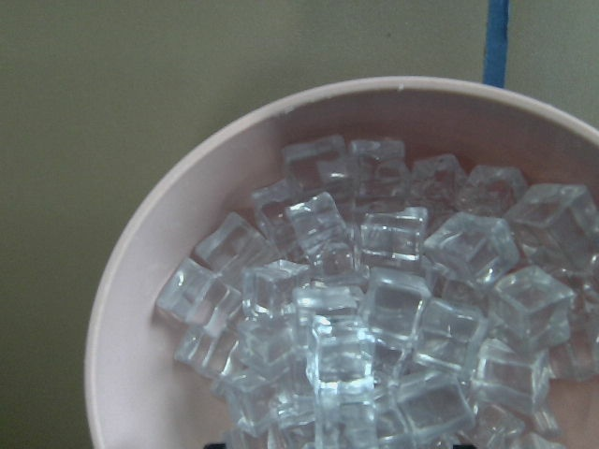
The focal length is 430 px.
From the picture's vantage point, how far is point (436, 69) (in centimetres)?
21.1

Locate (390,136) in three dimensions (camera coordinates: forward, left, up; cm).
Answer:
(16.6, -3.5, 3.3)

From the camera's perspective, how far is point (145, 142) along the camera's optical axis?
23.4cm

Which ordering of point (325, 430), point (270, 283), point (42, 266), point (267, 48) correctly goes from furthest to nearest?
point (42, 266) → point (267, 48) → point (270, 283) → point (325, 430)

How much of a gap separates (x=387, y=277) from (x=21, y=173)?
0.700 ft

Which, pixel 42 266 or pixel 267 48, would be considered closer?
pixel 267 48

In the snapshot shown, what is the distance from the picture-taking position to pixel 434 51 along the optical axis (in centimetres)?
21.0

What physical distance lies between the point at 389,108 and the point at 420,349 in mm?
93

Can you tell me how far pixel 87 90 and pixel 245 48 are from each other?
0.090 metres

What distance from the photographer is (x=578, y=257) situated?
0.482ft

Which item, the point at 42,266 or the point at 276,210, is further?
the point at 42,266

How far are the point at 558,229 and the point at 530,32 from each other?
0.112 meters

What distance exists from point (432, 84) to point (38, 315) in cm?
25.3

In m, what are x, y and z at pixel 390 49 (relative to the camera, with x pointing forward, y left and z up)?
(0.213, -0.044, 0.086)

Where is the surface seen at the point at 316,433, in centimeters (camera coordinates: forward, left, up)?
(15.8, -0.6, -7.7)

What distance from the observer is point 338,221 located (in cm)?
17.1

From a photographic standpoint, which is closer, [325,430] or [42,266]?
[325,430]

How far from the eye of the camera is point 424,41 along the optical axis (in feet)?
0.689

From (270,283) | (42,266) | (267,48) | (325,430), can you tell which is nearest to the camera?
(325,430)

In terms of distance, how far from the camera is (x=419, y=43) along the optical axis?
0.210 metres

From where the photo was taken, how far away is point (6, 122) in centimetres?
24.3

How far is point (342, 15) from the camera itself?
213 millimetres

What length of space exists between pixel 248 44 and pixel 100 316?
0.496ft
